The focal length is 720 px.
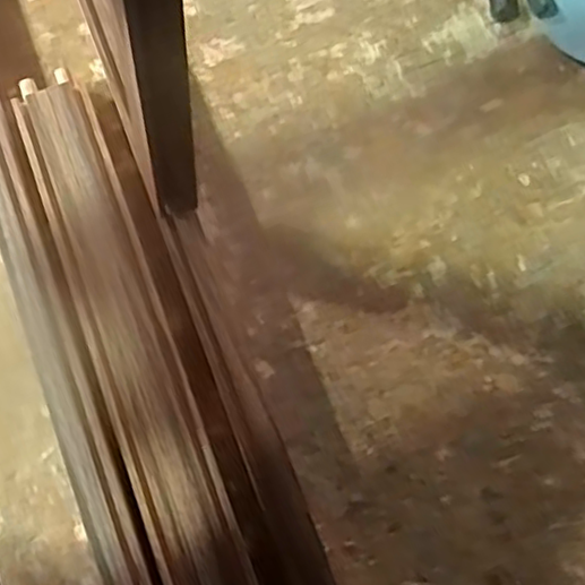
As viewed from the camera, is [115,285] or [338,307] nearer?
[115,285]

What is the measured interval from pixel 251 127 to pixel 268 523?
319mm

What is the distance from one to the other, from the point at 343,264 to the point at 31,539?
317 mm

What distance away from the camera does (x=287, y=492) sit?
53.5 centimetres

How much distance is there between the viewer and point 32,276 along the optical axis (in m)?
0.521

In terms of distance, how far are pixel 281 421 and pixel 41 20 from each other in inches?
16.05

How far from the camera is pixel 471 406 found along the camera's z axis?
591 mm

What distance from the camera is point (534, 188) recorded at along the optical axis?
0.634 meters

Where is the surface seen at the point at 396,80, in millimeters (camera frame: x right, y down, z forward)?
(93, -190, 641)

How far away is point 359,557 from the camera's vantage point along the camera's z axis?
559mm

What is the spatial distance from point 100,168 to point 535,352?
379 mm

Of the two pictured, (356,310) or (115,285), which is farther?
(356,310)

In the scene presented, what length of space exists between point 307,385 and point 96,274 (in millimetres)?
185

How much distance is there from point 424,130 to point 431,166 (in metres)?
0.035

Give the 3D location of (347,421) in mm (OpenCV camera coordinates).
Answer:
(42, 99, 577)

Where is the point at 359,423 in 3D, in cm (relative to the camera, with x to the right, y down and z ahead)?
(5.1, 10.0, 57.8)

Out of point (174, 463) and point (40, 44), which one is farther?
point (40, 44)

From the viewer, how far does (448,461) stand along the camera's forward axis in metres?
0.581

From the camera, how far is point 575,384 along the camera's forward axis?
60.6 cm

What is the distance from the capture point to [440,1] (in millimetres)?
661

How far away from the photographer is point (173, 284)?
1.875 ft
